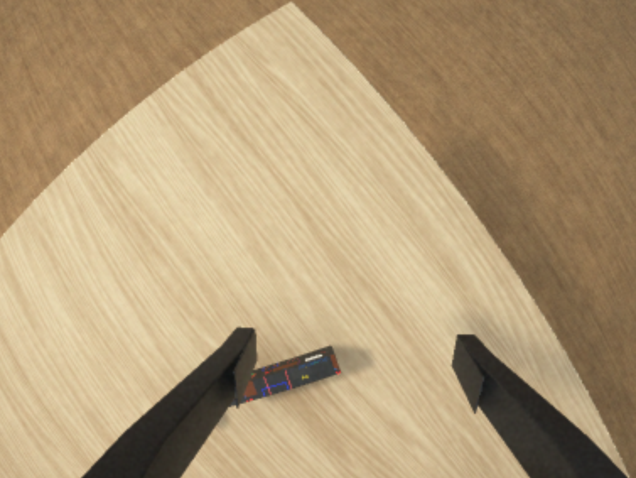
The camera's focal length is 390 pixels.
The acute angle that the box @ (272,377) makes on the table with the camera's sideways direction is 18°.
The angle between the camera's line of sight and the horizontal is 85°.
